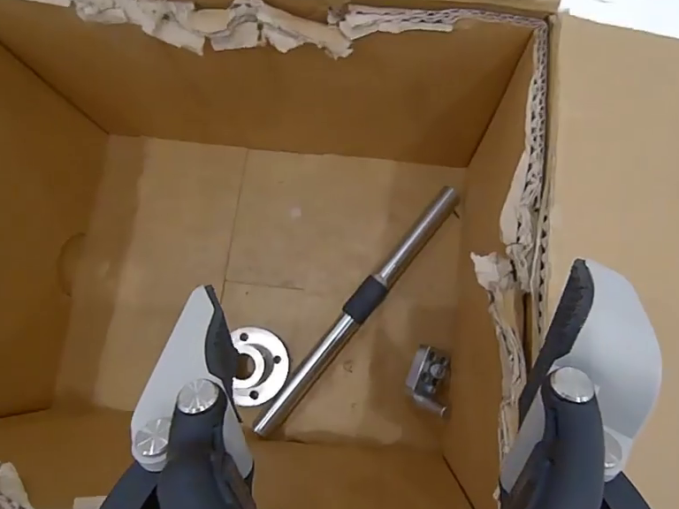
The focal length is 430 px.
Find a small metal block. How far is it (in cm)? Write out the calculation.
Location: (430, 375)
Opposite edges: (425, 408), (430, 346)
Apparent size = √((430 - 425)² + (408 - 346)²) = 62 px
Physical size ≈ 4.5 cm
Depth = focal length × physical size / apparent size = 430 × 4.5 / 62 = 31.2 cm
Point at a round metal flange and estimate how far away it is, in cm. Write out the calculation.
Location: (257, 365)
Opposite edges: (260, 327), (262, 404)
Apparent size = √((262 - 260)² + (404 - 327)²) = 77 px
Physical size ≈ 5.5 cm
Depth = focal length × physical size / apparent size = 430 × 5.5 / 77 = 30.7 cm
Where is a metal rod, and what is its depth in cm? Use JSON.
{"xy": [377, 287], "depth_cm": 30.7}
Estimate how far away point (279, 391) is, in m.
0.299
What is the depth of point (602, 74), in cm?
18.2
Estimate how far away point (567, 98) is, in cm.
18.0
